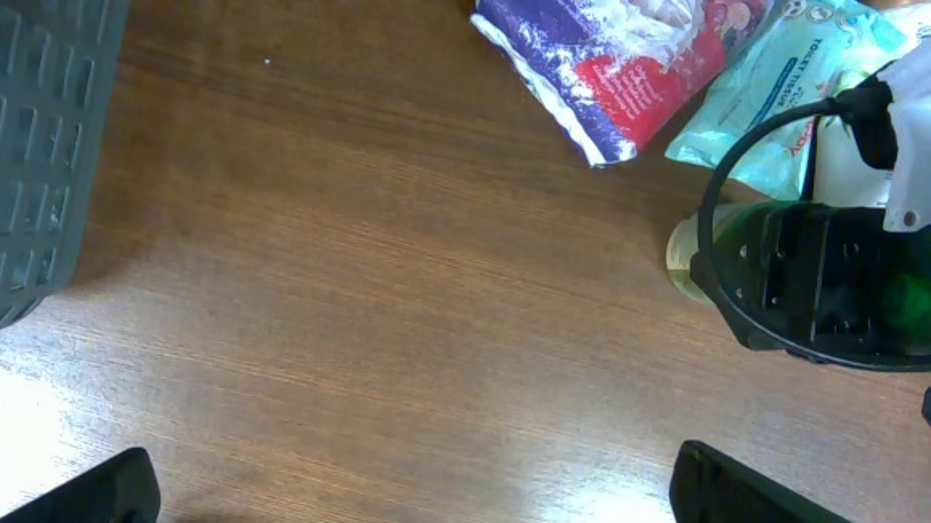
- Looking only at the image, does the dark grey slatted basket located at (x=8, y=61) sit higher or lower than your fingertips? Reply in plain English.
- In the image, the dark grey slatted basket located at (x=8, y=61) appears higher than the fingertips.
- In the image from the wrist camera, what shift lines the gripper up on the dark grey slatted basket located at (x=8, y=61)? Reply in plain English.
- That's 0.182 m to the left and 0.062 m up.
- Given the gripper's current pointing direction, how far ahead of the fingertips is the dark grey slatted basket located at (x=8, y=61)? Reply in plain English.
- 0.180 m or so.
